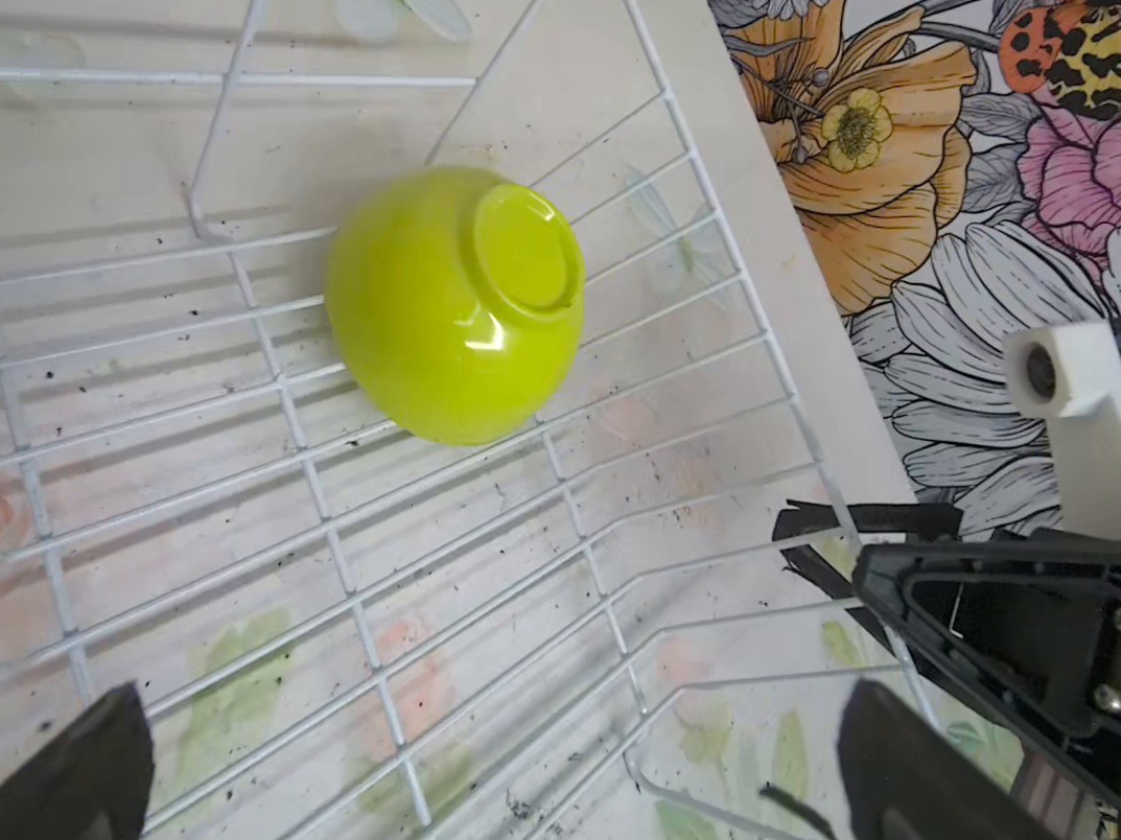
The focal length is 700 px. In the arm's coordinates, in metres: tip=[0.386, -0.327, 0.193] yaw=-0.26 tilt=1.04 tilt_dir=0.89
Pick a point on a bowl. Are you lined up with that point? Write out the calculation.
Bowl: pixel (454, 306)
Spot straight below the gripper: (175, 713)
Offset right in the image ≈ 0.054 m
Offset up in the image ≈ 0.119 m
Image right, in the arm's axes = (cos(yaw), sin(yaw)) = (cos(-0.26), sin(-0.26)) = (0.966, -0.257)
Image up, in the arm's axes = (-sin(yaw), cos(yaw)) = (0.257, 0.966)
Move = offset right · image right + offset up · image up = 0.054 · (0.966, -0.257) + 0.119 · (0.257, 0.966) = (0.083, 0.101) m
Target = tip + move = (0.386, -0.327) + (0.083, 0.101) = (0.469, -0.226) m
Distance to move = √(0.083² + 0.101²) = 0.131 m
Lined up (within 0.02 m)? 0.131 ≥ 0.02, so no
